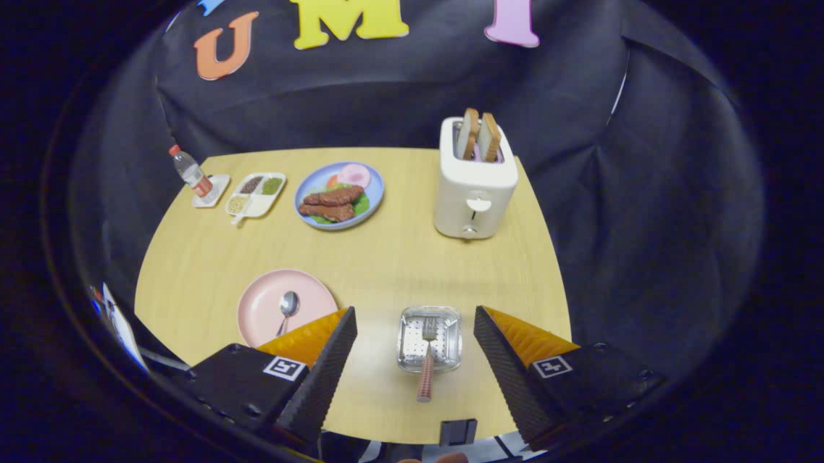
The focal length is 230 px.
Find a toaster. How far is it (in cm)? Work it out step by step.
Position in the image: (476, 181)
Edge pixels: (439, 176), (517, 181)
Size in pixels = sqrt((517 - 439)^2 + (181 - 176)^2) = 78 px
Real size ≈ 11.5 cm
Distance from the camera = focal length * real size / size in pixels = 230 * 11.5 / 78 = 33.9 cm
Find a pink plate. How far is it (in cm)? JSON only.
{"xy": [260, 317], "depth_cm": 30.5}
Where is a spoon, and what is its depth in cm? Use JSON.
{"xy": [289, 304], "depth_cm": 32.7}
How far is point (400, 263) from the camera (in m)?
0.411
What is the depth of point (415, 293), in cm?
37.3
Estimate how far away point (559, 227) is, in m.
0.911
